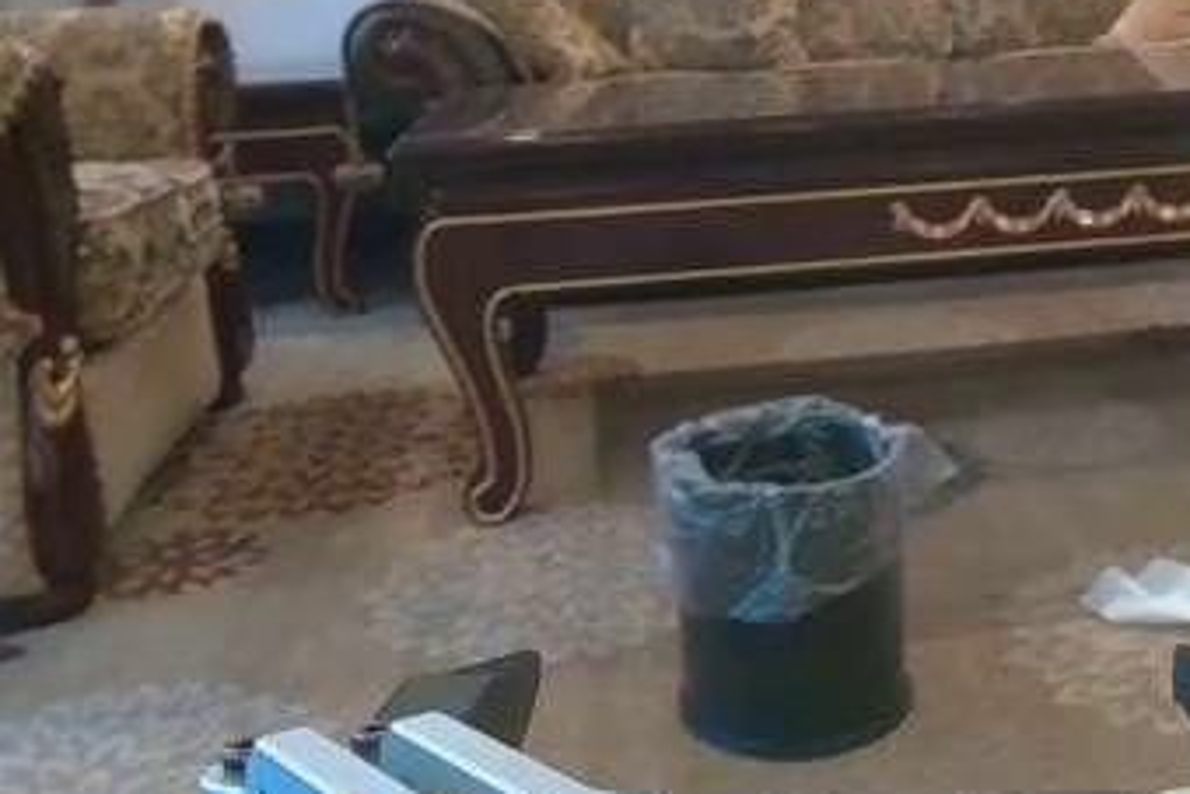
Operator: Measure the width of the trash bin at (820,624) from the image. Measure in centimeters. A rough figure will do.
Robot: Around 21 cm, I'd say.
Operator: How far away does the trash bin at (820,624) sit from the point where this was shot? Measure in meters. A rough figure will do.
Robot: Roughly 1.22 m from the viewpoint.
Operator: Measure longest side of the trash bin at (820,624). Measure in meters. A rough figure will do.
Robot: Around 0.35 m long.
